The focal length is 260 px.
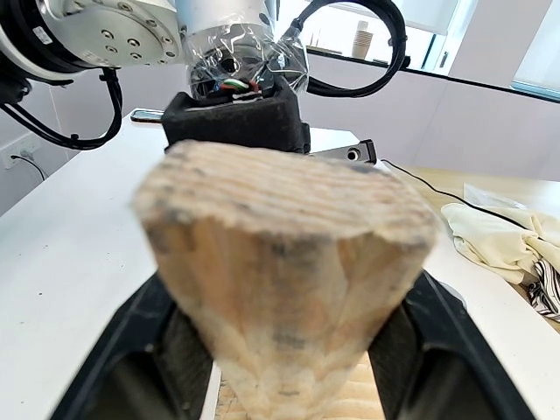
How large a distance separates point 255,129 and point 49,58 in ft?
0.691

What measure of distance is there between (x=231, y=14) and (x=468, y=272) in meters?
0.404

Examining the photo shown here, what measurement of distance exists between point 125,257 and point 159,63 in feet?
0.712

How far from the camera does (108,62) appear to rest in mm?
205

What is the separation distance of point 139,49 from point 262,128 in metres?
0.153

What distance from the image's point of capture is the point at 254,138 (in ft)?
0.366

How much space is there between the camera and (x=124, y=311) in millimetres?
61

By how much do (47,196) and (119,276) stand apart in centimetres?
21.9

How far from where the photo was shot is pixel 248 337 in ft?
0.205

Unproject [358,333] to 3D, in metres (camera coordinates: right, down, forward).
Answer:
(0.018, 0.028, 0.065)

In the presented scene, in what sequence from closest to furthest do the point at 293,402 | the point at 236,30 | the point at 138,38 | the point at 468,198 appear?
the point at 293,402, the point at 236,30, the point at 138,38, the point at 468,198

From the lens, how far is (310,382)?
0.075 m

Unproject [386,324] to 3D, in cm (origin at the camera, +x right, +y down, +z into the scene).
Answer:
(2.4, 2.6, 6.4)

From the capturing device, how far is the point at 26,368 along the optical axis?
0.204 meters

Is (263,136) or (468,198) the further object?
(468,198)

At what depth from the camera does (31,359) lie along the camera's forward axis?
0.691 ft

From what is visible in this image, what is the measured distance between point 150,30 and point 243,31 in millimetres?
90

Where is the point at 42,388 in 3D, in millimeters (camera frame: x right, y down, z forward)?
(-183, 127, 196)

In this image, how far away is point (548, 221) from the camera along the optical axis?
0.379 meters

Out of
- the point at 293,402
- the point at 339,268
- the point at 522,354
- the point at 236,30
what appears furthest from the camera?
the point at 522,354

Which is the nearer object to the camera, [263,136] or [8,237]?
[263,136]

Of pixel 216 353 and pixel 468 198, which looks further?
pixel 468 198

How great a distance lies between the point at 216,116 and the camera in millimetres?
108
